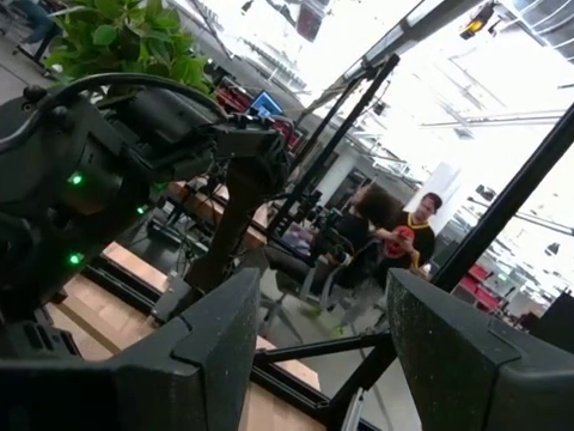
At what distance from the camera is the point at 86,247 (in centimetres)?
28.7

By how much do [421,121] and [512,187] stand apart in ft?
15.667

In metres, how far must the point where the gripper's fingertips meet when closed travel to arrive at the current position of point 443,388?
0.042

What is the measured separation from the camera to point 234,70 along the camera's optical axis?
204.31 inches

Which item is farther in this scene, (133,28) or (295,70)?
(295,70)

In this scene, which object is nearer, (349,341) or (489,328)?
(489,328)

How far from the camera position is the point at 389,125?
520.1cm

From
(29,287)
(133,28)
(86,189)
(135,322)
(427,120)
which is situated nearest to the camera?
(86,189)

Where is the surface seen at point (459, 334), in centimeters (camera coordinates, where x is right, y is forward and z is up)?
(3.1, 6.8, -2.1)

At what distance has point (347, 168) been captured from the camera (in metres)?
5.152

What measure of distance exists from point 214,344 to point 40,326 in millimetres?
258

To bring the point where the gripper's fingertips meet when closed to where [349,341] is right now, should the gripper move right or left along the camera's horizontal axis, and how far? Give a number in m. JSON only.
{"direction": "right", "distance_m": 0.114}

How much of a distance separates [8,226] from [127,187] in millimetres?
76

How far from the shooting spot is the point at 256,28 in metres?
5.110

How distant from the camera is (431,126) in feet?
16.805

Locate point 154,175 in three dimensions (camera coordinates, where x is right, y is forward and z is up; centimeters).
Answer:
(-9.7, 28.5, 2.9)

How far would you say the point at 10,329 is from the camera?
24.9cm

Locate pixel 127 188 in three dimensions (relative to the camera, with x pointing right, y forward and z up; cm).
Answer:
(-11.6, 28.2, 2.0)

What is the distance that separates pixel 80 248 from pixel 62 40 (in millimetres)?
338

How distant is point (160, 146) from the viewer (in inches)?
11.93

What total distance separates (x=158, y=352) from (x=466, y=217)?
5.348 m

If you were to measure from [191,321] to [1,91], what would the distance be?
4.846 metres

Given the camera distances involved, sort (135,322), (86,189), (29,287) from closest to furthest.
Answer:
(86,189) < (29,287) < (135,322)

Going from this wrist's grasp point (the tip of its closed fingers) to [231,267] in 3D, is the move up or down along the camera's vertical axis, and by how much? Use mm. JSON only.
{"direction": "down", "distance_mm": 73}

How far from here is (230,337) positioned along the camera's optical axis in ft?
0.238

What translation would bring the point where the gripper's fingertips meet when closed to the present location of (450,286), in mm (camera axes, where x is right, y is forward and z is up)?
(304, 632, -118)

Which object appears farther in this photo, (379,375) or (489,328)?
(379,375)
